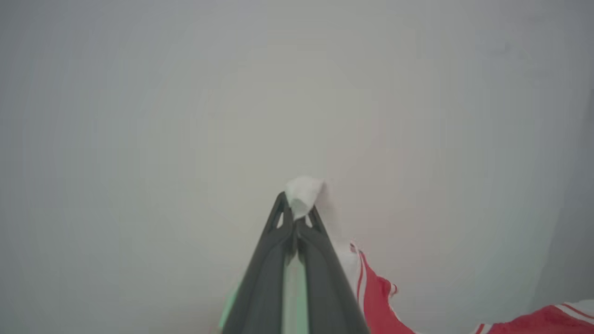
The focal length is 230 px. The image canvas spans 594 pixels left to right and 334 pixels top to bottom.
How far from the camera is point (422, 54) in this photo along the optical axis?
11.57 inches

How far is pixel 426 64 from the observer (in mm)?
297

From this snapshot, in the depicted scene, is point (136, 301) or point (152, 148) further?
point (152, 148)

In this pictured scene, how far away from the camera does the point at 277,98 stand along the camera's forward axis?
28.4cm

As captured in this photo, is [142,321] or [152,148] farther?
[152,148]

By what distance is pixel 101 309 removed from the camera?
0.193 meters

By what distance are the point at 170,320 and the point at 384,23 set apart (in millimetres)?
410

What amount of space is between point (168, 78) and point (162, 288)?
22.5cm

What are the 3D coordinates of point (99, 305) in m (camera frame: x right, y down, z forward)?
(-0.174, 0.128, 0.192)

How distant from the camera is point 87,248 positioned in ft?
0.646

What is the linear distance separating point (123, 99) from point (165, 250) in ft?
0.579

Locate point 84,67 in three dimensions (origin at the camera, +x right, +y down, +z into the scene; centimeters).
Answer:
(-23.8, -10.7, 24.6)

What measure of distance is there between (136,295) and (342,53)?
0.342 meters

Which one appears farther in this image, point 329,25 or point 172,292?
point 329,25

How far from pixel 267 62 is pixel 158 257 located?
0.790ft

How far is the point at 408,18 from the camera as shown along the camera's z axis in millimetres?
289

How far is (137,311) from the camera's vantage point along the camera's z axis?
0.651 feet

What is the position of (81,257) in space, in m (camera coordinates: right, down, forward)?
(-0.191, 0.086, 0.195)

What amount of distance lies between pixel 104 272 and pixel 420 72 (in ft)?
1.363

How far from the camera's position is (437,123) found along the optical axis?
0.314 metres

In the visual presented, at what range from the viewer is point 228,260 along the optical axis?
22.2cm
